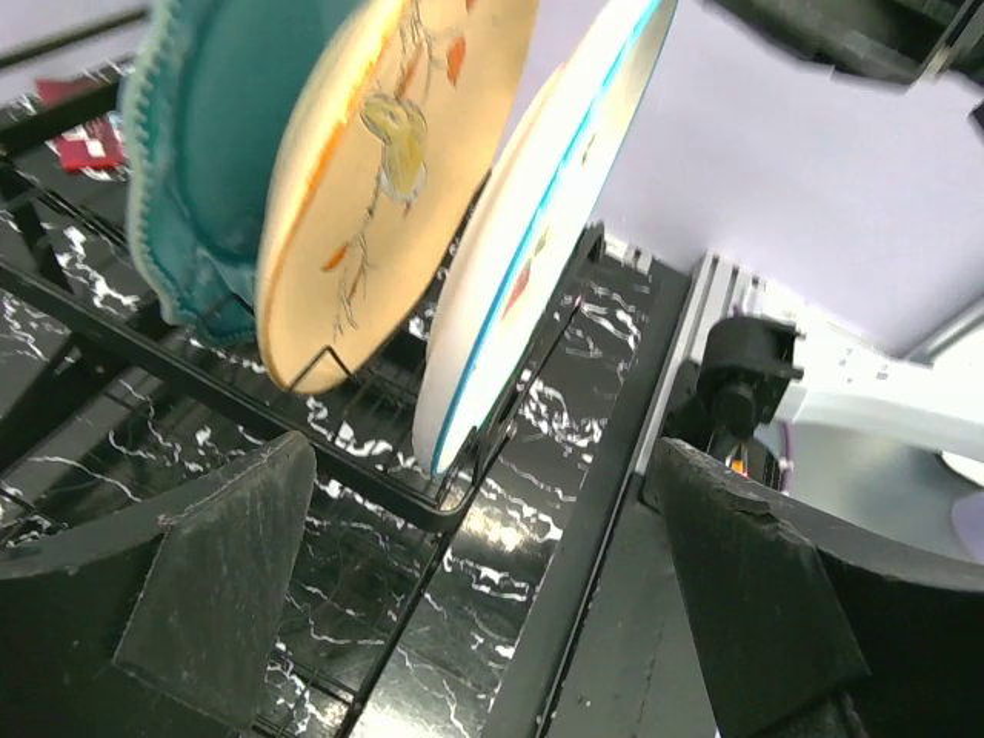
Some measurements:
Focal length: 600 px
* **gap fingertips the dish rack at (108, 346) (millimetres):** 172
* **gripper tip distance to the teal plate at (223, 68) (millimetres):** 160
